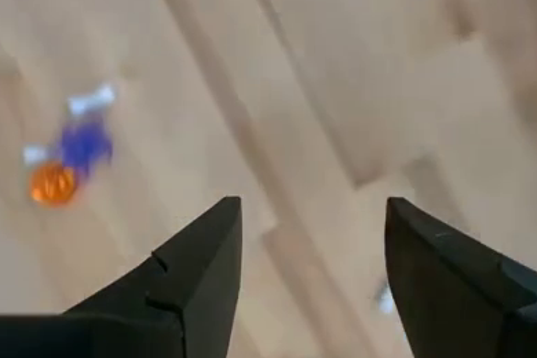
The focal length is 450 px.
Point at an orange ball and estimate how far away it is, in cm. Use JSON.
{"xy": [54, 179], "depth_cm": 23.6}
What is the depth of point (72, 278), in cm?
25.0
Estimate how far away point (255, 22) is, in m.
0.225
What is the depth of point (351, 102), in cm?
22.6
